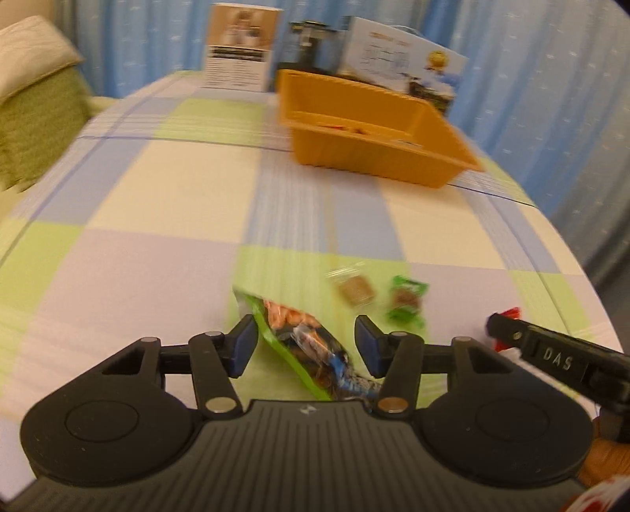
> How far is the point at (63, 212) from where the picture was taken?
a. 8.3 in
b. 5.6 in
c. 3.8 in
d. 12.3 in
a
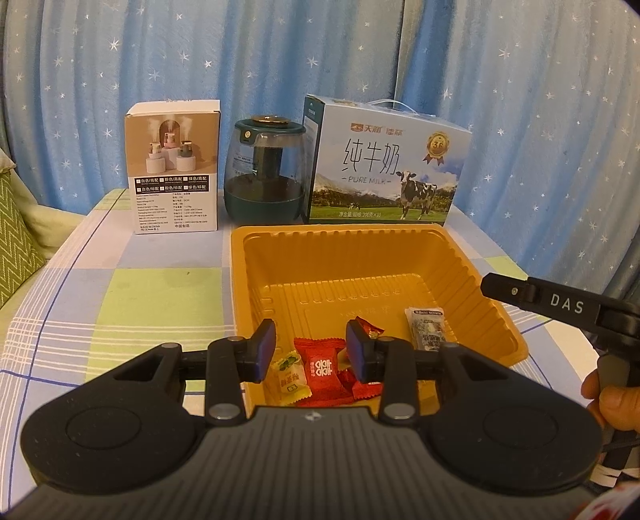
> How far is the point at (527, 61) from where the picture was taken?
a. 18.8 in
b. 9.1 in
a
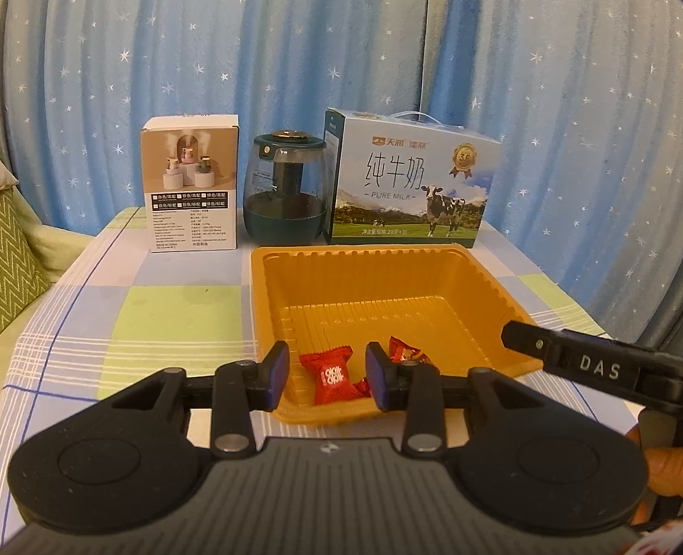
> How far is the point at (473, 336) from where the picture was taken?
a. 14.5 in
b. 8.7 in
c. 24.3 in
a
